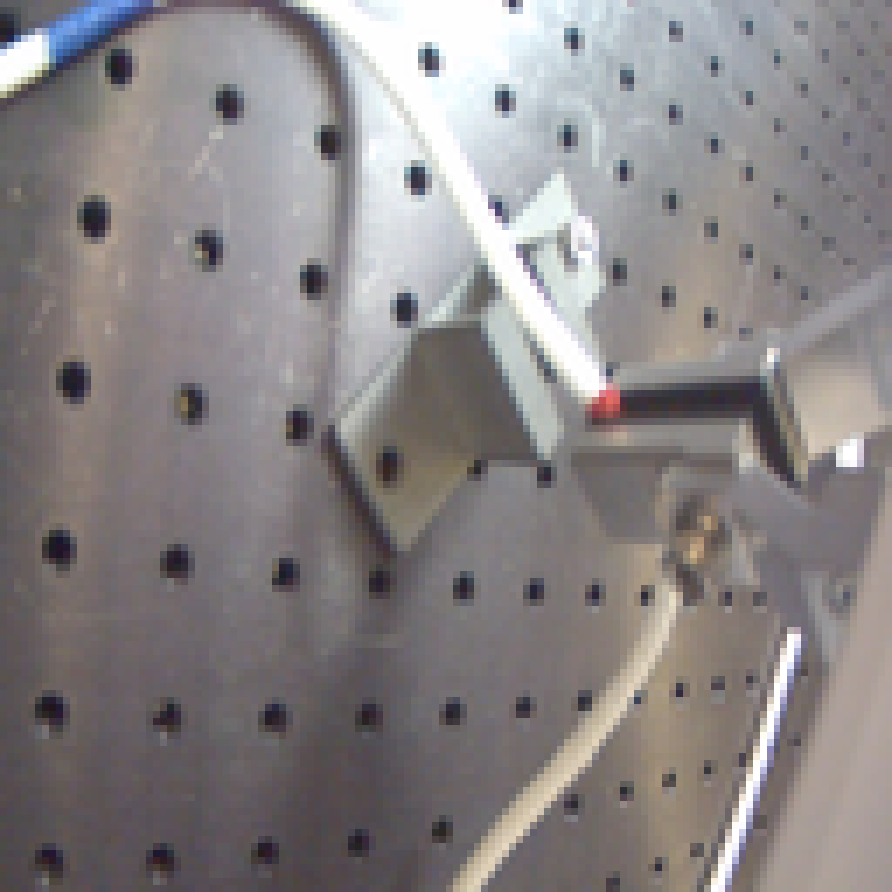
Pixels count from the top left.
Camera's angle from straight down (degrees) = 36
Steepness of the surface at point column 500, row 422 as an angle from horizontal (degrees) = 89
